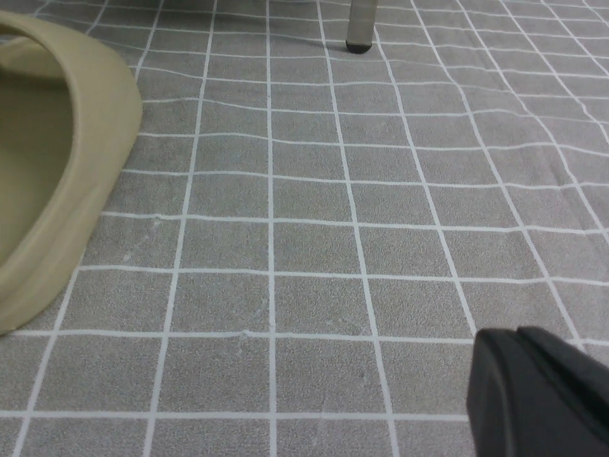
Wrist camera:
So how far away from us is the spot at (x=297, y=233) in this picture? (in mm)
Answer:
317 mm.
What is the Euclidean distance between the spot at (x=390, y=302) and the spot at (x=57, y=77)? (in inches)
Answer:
approx 10.2 in
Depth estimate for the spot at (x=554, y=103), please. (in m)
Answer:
0.446 m.
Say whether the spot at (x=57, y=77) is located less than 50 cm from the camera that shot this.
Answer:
Yes
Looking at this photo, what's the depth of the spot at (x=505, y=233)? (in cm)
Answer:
About 33.4 cm from the camera.
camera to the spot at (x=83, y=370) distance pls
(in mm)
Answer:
It's 242 mm away.
